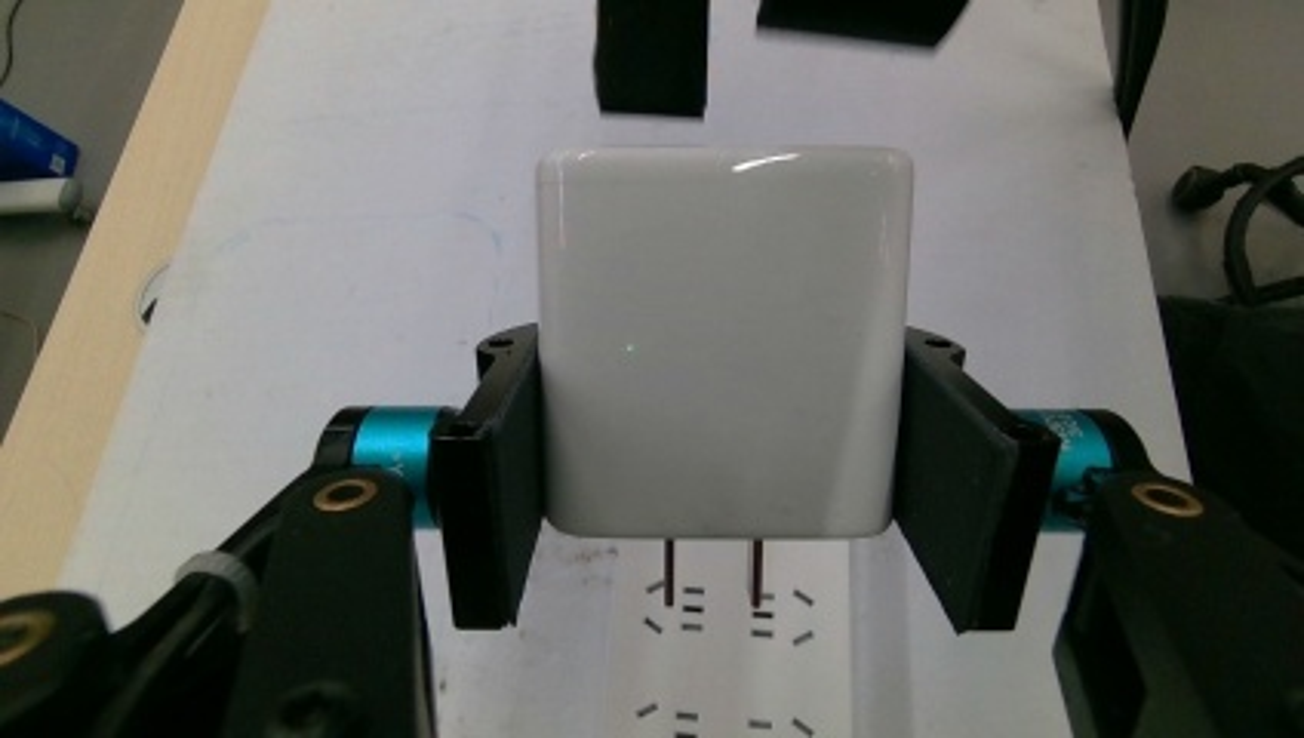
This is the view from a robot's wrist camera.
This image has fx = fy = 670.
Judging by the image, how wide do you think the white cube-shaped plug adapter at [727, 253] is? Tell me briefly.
My estimate is 4.7 cm.
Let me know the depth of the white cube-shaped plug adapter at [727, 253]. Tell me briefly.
Roughly 8.1 cm from the viewpoint.
